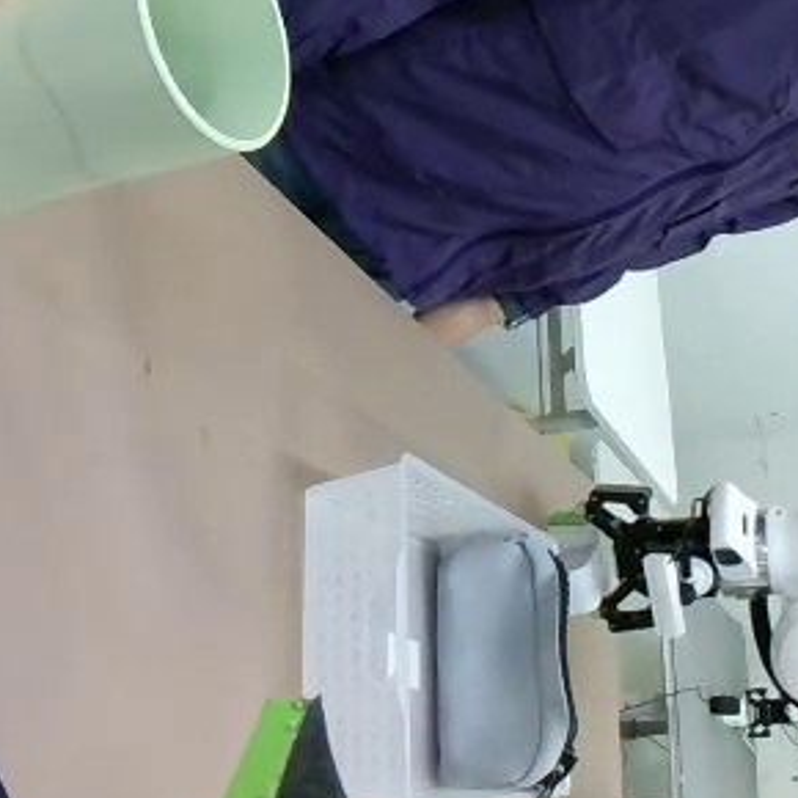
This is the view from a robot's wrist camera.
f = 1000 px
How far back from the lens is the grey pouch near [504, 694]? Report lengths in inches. ~27.8 in
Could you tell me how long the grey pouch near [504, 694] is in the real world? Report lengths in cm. ~18.6 cm
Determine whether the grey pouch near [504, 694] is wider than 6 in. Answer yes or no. no
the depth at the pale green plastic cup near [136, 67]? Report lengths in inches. ~10.6 in
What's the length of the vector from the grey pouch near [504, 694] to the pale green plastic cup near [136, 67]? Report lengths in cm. ~54.5 cm
